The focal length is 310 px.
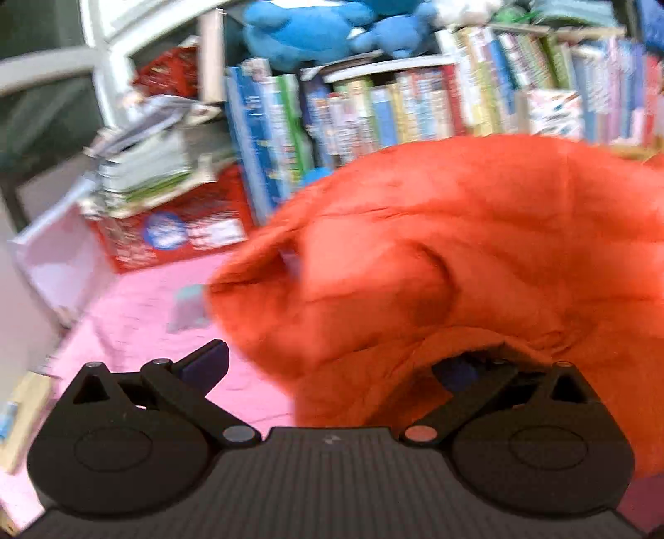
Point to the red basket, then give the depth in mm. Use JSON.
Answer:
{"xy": [183, 232], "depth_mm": 497}

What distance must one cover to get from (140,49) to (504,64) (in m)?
0.799

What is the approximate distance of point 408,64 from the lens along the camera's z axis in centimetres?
37.0

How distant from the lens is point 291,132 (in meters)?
0.432

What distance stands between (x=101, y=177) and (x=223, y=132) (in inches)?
9.66

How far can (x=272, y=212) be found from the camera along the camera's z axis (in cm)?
48.4

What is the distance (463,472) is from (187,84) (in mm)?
544

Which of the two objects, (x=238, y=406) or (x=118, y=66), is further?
(x=118, y=66)

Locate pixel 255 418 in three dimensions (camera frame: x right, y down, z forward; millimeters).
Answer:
(-60, 118, 217)

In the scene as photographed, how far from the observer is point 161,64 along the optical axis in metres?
0.361

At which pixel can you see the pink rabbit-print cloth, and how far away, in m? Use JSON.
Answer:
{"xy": [141, 328], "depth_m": 0.361}

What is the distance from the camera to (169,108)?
14.01 inches

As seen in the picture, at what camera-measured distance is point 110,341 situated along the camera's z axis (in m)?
0.349

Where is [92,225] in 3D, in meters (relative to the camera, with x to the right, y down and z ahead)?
(-0.489, -0.087, 0.489)

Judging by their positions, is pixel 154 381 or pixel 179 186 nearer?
pixel 154 381

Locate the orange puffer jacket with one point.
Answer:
(477, 265)

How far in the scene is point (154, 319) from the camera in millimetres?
373

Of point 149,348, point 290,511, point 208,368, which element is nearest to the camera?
point 290,511

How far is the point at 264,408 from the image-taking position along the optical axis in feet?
0.737

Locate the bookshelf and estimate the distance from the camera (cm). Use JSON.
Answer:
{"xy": [415, 108], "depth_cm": 42.4}

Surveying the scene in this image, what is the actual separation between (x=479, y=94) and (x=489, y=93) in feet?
0.065
